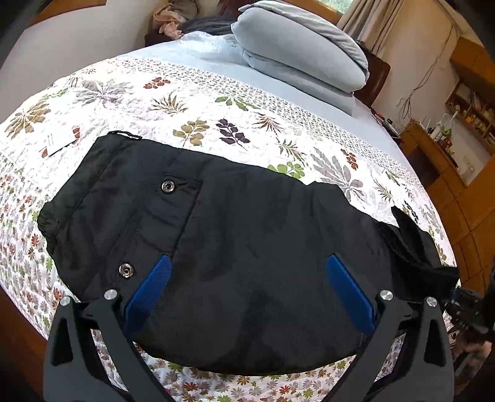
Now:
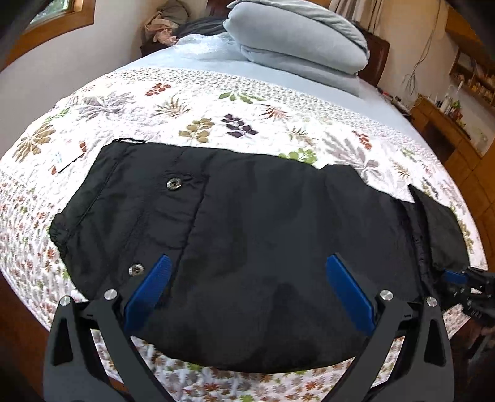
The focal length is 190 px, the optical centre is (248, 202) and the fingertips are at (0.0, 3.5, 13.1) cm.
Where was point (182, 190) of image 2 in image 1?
[176, 194]
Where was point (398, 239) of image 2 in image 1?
[376, 258]
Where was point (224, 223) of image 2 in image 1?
[214, 230]
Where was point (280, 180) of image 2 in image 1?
[269, 192]
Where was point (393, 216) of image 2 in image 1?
[373, 237]
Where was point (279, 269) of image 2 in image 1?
[264, 277]
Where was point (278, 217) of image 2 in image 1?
[265, 228]
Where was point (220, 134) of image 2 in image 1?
[213, 139]
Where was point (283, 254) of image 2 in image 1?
[269, 263]
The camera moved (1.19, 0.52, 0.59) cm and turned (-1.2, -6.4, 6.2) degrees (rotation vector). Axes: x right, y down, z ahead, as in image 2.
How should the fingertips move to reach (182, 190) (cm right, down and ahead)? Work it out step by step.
In image 1: (176, 194)
Lens distortion: too large to triangulate
Depth by eye ≈ 16.4 cm
Right of the camera ≈ -5.9 cm
Down from the camera ≈ -1.1 cm
Offset = (right, down, depth) - fingertips = (-5.9, -1.1, 16.4) - (0.0, 3.5, 13.1) = (-5.9, -4.6, 3.3) cm
Would the fingertips close on that exact spot? no
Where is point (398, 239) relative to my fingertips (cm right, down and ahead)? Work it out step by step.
In image 1: (376, 258)
Lens distortion: too large to triangulate
Depth by eye ≈ 18.8 cm
Right of the camera ≈ 19.6 cm
Down from the camera ≈ 4.8 cm
Offset = (right, down, depth) - fingertips = (19.6, 4.8, 18.8) - (0.0, 3.5, 13.1) = (19.6, 1.3, 5.7) cm
Would the fingertips close on that exact spot? no
